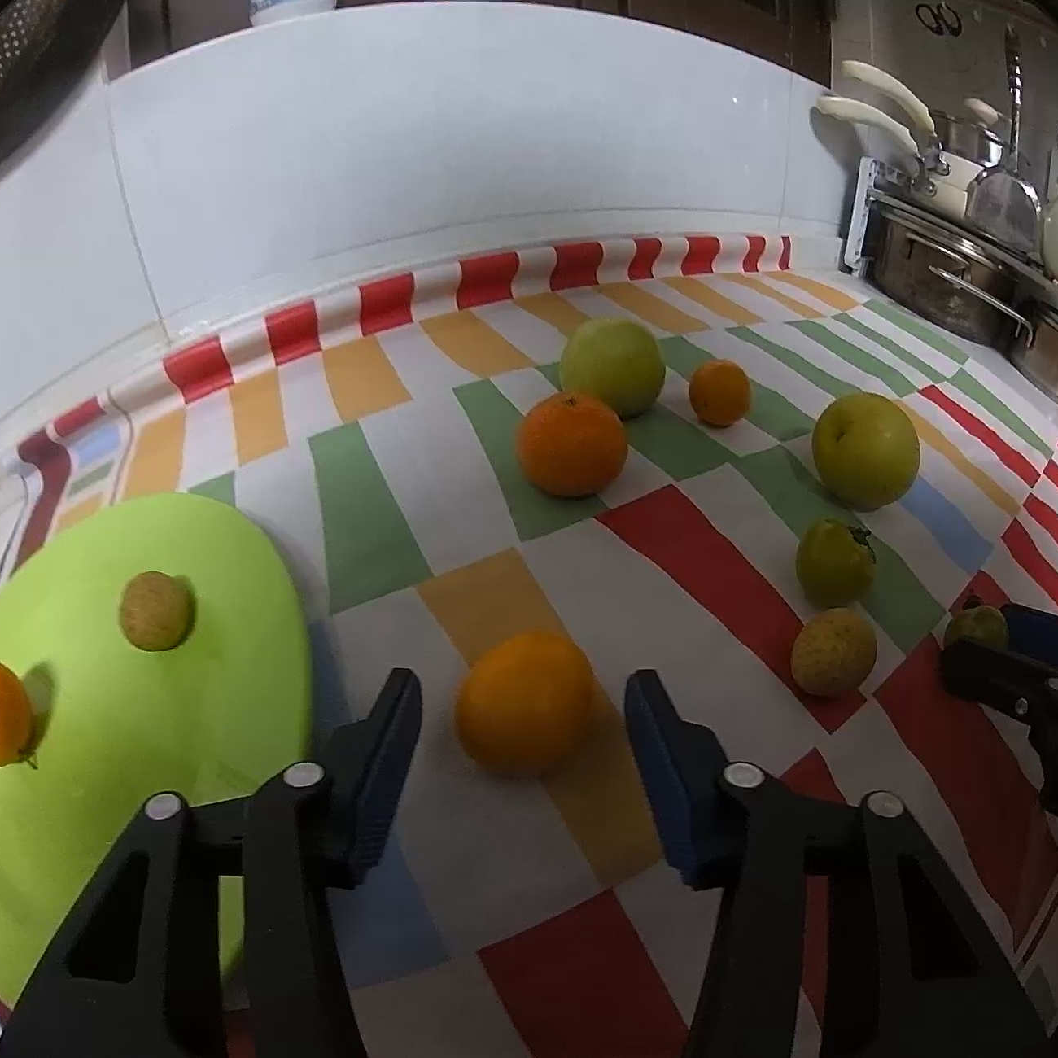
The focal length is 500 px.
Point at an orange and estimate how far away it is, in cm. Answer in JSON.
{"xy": [525, 702], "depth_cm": 10.9}
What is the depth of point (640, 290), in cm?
35.2
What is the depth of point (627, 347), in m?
0.203
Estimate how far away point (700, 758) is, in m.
0.079
